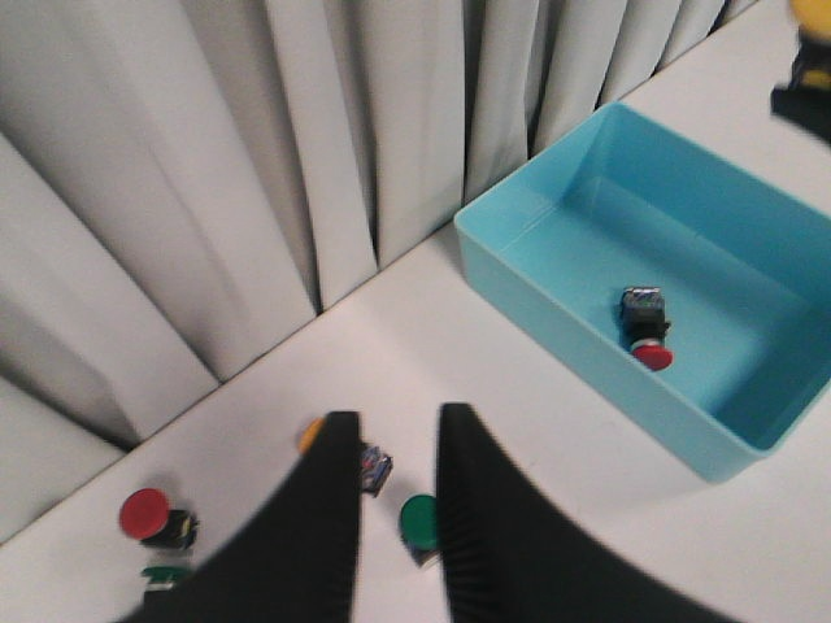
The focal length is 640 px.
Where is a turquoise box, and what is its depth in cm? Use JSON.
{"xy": [625, 204], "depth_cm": 71.4}
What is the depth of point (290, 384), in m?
0.624
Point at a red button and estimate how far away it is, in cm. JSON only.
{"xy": [653, 356], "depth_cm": 57.3}
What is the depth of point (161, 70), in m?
0.352
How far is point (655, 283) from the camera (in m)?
0.652
